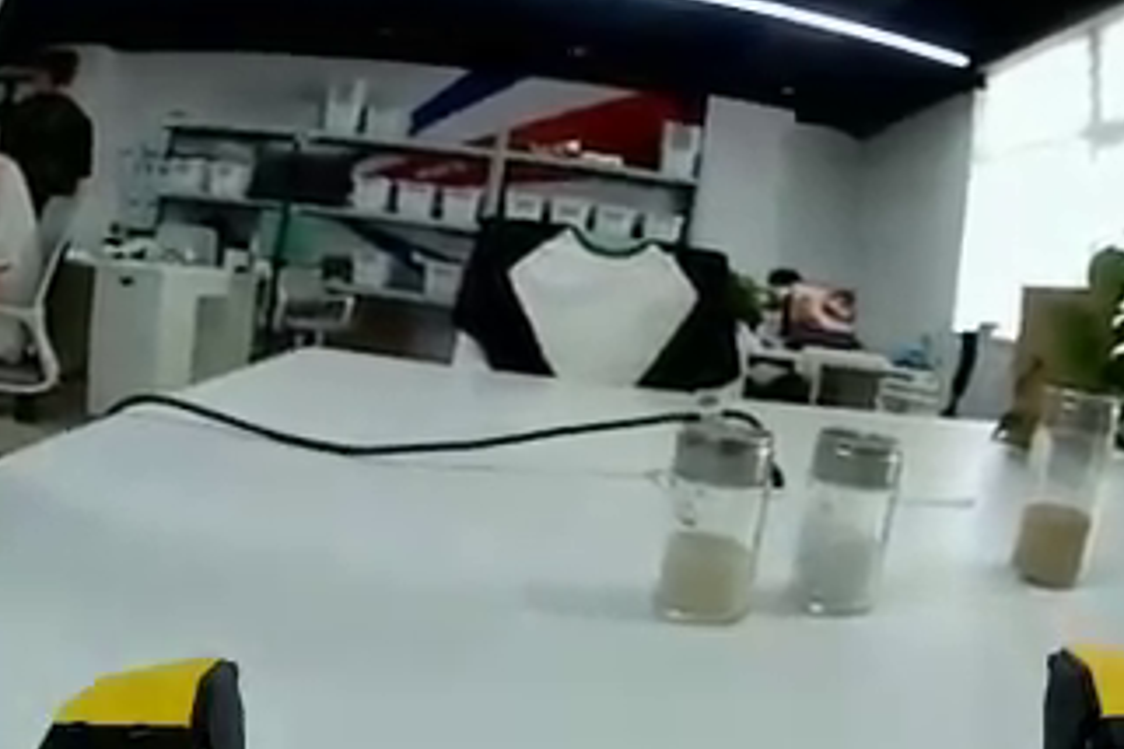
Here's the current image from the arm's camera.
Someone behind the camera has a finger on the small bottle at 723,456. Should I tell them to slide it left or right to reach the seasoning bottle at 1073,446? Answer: right
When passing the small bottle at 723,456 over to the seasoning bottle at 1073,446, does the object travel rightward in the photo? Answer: yes
